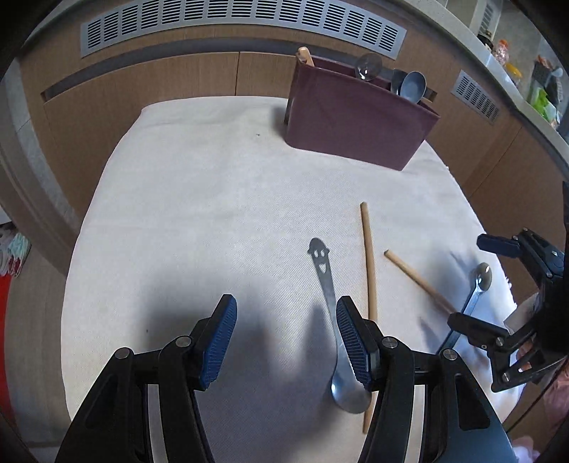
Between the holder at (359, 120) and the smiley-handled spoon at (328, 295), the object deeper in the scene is the holder.
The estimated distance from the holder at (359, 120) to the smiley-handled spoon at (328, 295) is 19.0 centimeters.
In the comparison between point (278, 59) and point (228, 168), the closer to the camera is point (228, 168).
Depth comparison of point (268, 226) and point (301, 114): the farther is point (301, 114).
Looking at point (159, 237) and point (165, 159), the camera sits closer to point (159, 237).
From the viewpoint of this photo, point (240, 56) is 26.1 centimeters away.
